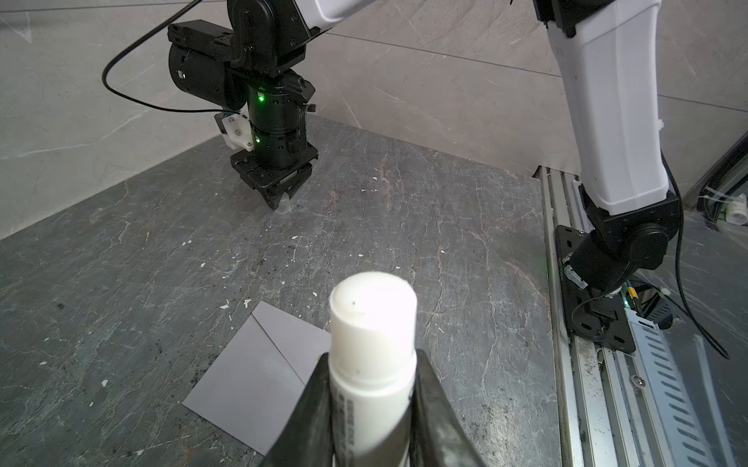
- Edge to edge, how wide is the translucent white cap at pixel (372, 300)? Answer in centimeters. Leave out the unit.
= 2.1
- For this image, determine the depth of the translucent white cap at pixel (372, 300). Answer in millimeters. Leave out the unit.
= 67
